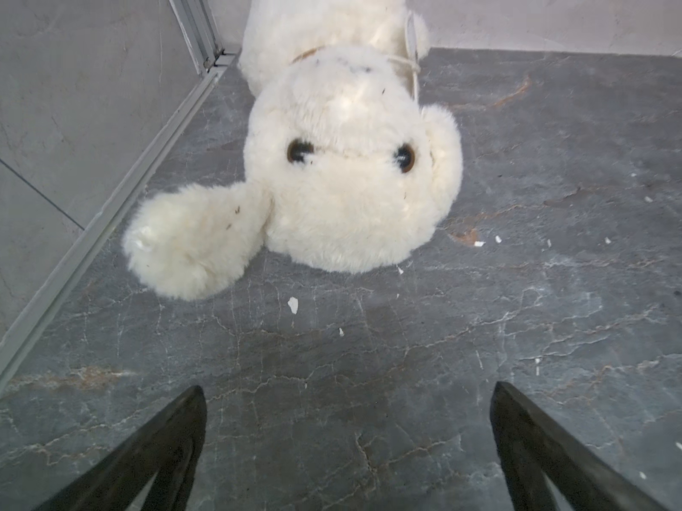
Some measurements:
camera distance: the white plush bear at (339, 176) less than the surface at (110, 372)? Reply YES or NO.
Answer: YES
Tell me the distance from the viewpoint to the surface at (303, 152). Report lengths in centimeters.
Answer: 14.0cm
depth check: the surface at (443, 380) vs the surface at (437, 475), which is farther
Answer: the surface at (443, 380)
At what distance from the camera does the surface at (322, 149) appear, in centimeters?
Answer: 13.5cm
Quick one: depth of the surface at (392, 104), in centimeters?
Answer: 13.4cm
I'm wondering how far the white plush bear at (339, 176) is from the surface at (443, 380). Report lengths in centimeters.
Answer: 11.3cm
